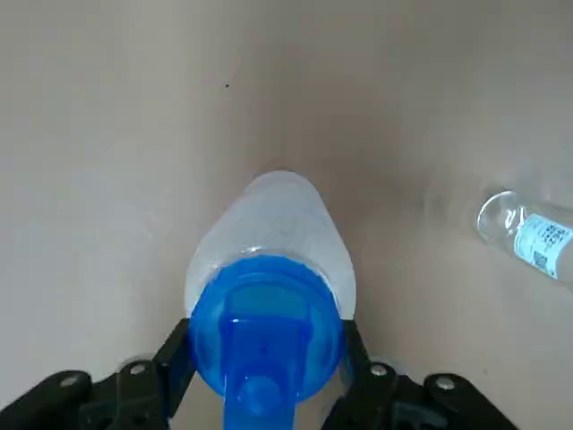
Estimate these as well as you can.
> Does point x=21, y=28 lie beyond 72 cm of the camera?
A. Yes
B. No
B
> Point x=99, y=341 and point x=180, y=394: which of them is farther from the lens?
A. point x=99, y=341
B. point x=180, y=394
A
> How far do you reckon point x=183, y=316 is from point x=550, y=383?
A. 29 cm
B. 46 cm
B
